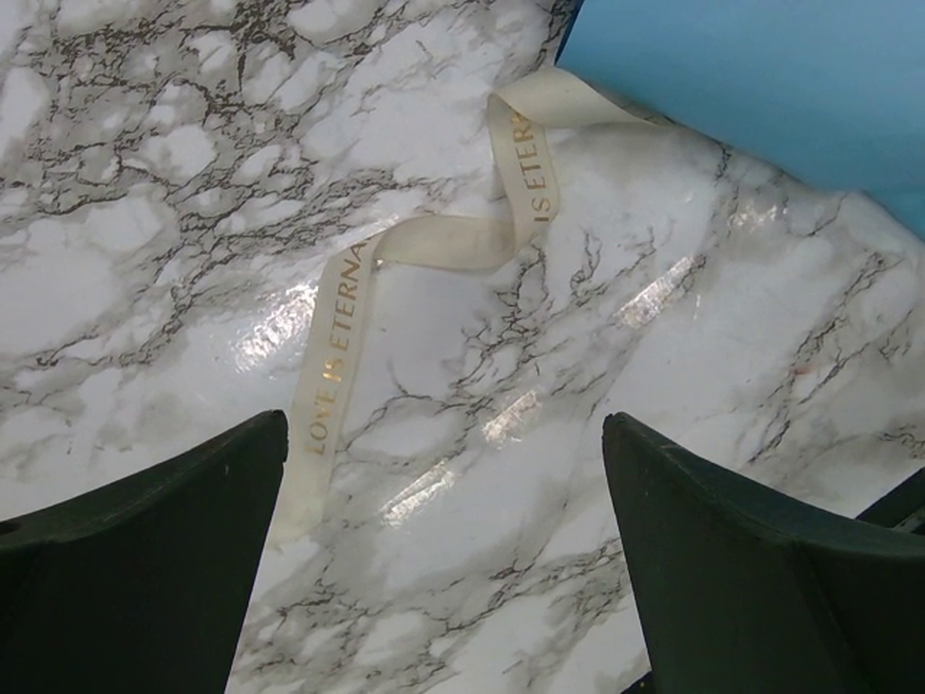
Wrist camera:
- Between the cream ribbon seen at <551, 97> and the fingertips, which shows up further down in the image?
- the fingertips
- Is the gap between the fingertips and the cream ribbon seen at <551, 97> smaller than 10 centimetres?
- no
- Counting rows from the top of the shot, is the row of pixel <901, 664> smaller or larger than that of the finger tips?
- larger
